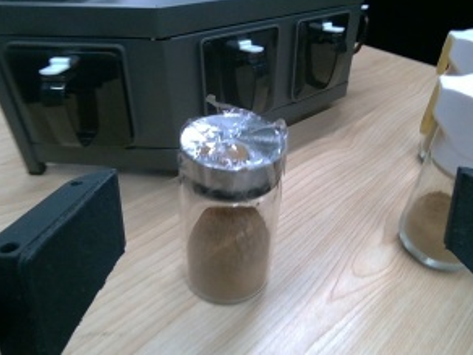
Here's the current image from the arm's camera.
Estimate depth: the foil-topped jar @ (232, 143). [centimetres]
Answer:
19.1 cm
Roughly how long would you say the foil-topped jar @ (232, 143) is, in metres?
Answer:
0.124 m
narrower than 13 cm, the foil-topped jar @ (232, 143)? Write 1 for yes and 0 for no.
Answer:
1
